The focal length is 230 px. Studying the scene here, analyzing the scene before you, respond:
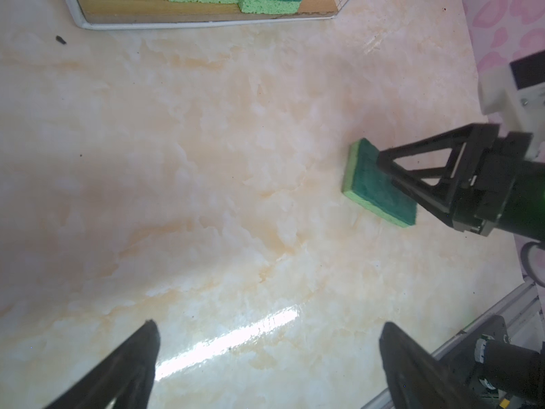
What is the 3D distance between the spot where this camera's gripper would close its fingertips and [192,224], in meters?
0.125

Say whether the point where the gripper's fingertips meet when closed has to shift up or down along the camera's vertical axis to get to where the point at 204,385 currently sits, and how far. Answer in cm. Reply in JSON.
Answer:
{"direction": "down", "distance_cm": 8.6}

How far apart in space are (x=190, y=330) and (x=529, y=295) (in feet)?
2.345

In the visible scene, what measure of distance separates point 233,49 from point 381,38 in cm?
27.5

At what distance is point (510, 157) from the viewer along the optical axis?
0.565ft

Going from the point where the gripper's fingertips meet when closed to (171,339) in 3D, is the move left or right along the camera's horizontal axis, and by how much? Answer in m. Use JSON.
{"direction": "left", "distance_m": 0.078}

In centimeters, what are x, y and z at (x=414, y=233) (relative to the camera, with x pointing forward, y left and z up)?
(34.4, -21.1, -4.0)

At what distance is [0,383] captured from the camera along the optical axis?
13.2cm

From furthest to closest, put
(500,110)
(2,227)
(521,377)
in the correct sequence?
(521,377) > (500,110) > (2,227)

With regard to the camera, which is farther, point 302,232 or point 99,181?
point 302,232

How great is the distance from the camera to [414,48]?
1.376ft

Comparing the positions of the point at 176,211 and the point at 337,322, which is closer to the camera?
the point at 176,211

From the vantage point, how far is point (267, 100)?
24.8 centimetres

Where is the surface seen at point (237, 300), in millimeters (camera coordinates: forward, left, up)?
(206, 31, -80)

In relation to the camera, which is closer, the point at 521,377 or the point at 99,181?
the point at 99,181

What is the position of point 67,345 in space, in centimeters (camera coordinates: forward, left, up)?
(14.8, 13.4, -8.7)

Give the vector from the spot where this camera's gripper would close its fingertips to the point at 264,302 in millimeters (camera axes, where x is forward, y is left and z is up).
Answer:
(123, 6, -37)

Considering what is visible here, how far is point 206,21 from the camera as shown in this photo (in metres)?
0.222

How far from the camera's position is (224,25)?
9.20 inches

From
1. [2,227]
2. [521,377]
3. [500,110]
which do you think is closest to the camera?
[2,227]

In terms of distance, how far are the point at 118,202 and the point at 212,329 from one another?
0.121 meters

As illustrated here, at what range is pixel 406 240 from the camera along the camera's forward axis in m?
0.333

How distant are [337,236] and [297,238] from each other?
57 mm

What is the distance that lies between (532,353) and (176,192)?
506 mm

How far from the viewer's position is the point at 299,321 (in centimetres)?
23.4

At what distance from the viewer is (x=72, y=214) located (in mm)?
158

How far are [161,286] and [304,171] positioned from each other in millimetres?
175
